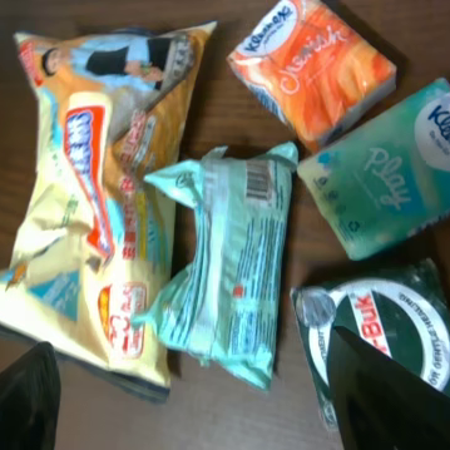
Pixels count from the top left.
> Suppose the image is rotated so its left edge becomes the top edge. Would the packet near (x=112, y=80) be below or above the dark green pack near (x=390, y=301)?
above
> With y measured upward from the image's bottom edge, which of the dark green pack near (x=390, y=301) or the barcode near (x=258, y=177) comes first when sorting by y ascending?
the dark green pack
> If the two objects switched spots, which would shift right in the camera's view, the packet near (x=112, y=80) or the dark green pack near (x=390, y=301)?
the packet
